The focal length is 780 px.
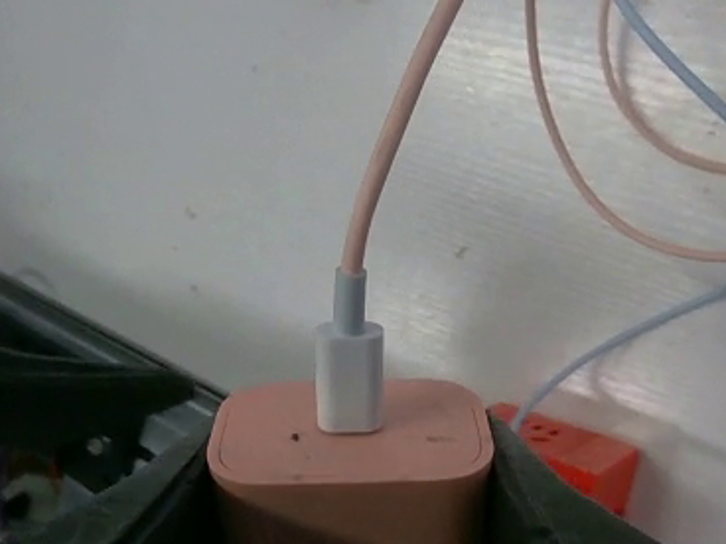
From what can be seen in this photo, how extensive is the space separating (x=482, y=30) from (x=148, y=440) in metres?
0.286

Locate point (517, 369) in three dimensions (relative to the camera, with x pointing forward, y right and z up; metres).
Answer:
(0.316, 0.064, -0.040)

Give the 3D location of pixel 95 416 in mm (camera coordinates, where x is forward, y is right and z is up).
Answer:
(214, -74, -40)

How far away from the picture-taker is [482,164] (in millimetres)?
326

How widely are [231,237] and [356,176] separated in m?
0.083

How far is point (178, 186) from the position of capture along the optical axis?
1.408ft

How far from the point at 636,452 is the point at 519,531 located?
216 millimetres

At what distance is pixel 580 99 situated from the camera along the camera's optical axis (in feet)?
0.993

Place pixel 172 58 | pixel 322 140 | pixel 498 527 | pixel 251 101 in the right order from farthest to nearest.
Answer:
pixel 172 58, pixel 251 101, pixel 322 140, pixel 498 527

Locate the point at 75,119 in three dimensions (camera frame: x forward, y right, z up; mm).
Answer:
(480, -173, 92)

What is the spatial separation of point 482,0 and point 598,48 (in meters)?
0.056

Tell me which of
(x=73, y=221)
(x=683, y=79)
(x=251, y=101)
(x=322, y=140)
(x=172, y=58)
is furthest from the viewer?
(x=73, y=221)

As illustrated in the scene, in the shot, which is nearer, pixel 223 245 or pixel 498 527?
pixel 498 527

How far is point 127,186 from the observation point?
45.3 cm

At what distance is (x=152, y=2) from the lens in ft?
1.441

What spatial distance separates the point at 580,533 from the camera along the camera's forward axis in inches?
3.33

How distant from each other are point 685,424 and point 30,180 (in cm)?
41.8

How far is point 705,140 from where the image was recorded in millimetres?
276

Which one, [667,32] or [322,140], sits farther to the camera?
[322,140]

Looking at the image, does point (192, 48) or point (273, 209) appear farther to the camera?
point (192, 48)

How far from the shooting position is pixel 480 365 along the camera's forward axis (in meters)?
0.326

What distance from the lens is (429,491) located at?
10.7cm

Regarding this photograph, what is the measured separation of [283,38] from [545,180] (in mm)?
155
